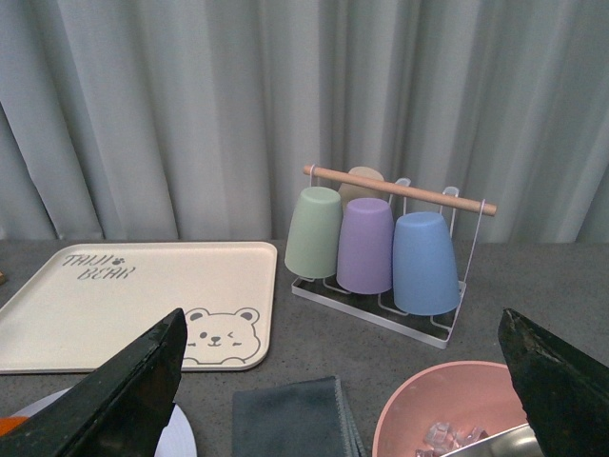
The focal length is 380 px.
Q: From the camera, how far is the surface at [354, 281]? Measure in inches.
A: 18.6 inches
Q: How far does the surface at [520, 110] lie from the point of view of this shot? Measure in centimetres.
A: 59.5 centimetres
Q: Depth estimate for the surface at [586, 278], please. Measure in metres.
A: 0.597 metres
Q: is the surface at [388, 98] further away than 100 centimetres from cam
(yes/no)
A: no
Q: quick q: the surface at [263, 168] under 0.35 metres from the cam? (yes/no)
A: no
